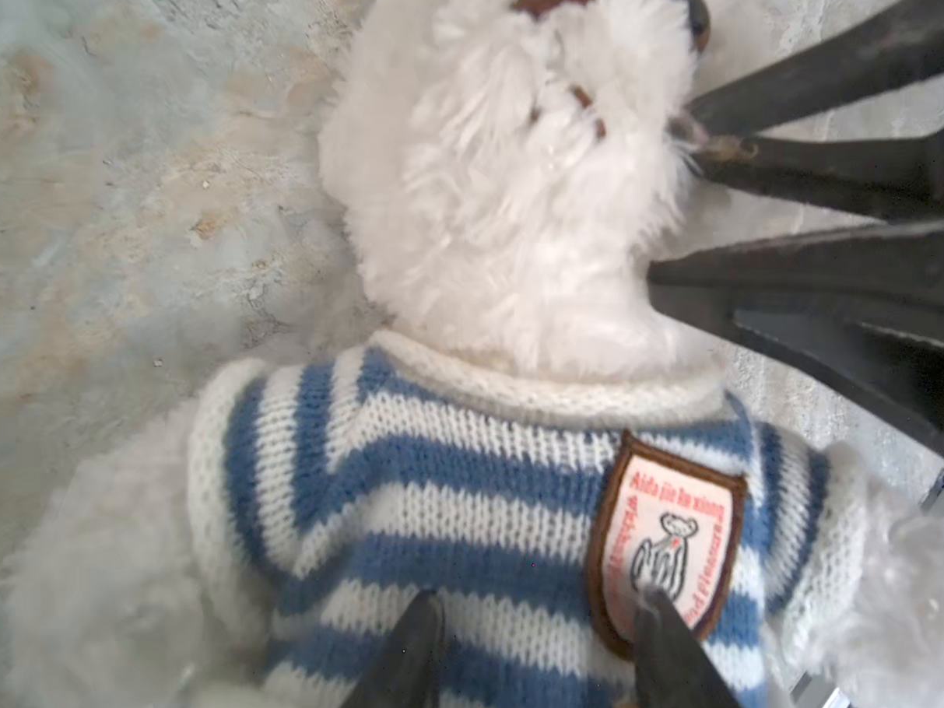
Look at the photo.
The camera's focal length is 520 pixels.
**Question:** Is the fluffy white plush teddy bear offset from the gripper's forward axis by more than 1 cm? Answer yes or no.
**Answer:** yes

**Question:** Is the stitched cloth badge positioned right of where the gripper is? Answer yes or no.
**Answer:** yes

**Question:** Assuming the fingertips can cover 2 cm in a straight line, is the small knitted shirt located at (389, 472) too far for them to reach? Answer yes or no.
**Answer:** yes

